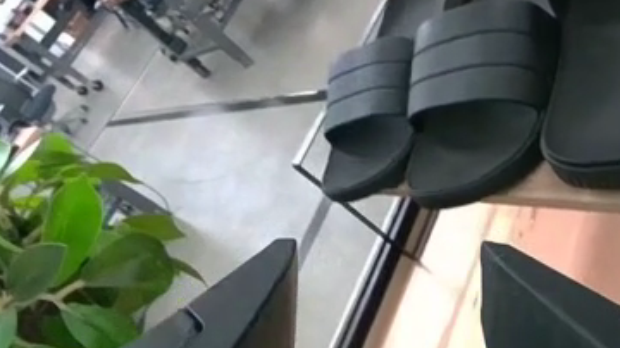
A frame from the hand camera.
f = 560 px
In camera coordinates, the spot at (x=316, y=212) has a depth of 7 ft.
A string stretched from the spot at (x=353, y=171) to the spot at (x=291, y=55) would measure 9 ft.
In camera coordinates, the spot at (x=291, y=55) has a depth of 11 ft.
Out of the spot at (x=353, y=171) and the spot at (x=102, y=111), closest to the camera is the spot at (x=353, y=171).
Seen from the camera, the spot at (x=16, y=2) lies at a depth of 13 ft.
